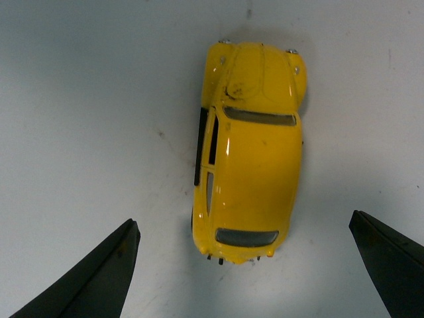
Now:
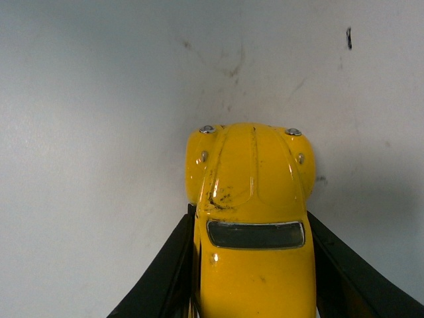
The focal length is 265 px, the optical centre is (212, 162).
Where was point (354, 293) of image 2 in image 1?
on the gripper
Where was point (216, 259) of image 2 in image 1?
moved
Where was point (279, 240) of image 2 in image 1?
on the gripper
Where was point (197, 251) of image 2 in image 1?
on the gripper
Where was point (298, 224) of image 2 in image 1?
on the gripper
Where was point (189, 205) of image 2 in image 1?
on the gripper
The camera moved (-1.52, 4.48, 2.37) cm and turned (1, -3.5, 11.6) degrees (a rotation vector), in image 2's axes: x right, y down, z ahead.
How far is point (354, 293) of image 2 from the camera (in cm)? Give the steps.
Match in image 1: it moves with the camera, so can't triangulate
Depth by eye ≈ 6.3 cm
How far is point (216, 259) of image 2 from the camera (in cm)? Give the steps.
Match in image 1: it moved, so can't triangulate
Depth by eye ≈ 7.3 cm
